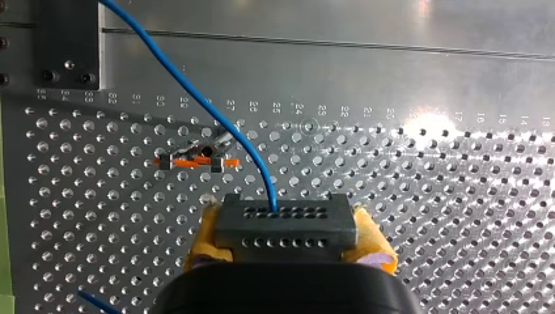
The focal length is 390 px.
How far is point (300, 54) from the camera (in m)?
0.335
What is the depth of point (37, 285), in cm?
36.6
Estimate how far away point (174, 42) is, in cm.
33.0
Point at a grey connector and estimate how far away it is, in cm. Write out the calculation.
Location: (286, 223)
Edges: (215, 227), (355, 227)
Apparent span = 355 - 215 = 140 px
True span ≈ 4.2 cm
Depth = focal length * true span / apparent span = 390 * 4.2 / 140 = 11.7 cm
